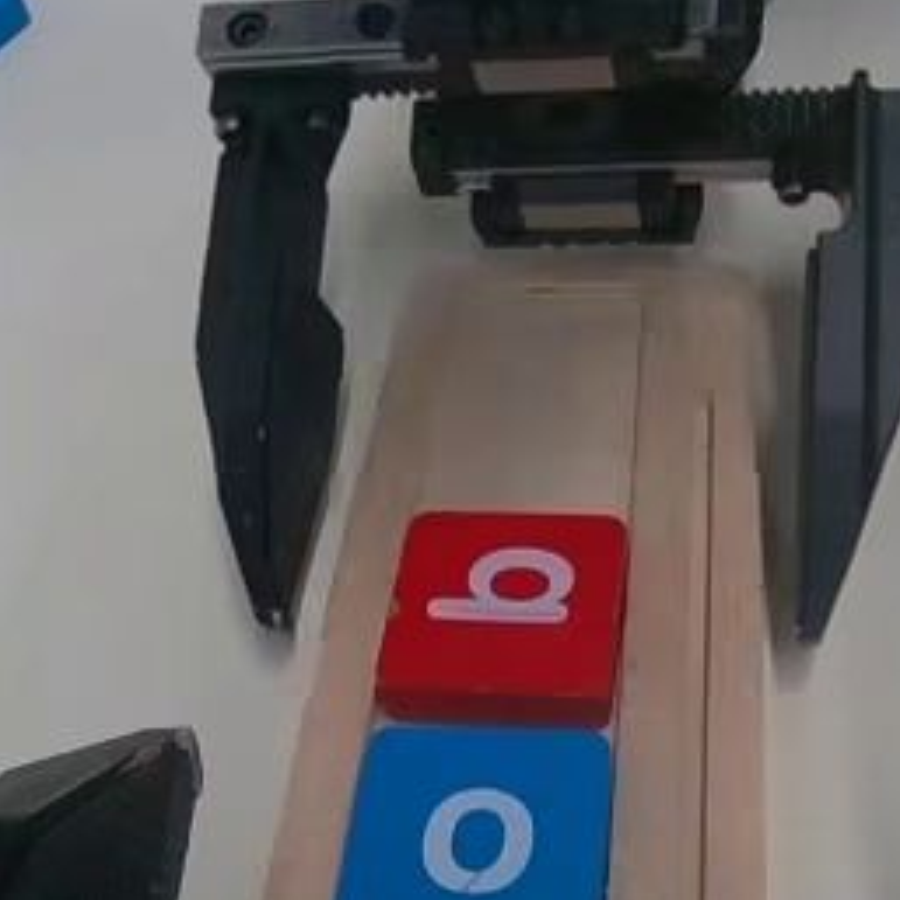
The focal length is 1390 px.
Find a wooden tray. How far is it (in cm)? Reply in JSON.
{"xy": [558, 386], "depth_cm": 21.9}
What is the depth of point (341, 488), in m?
0.224
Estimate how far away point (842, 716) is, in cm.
19.5
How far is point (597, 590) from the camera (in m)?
0.188
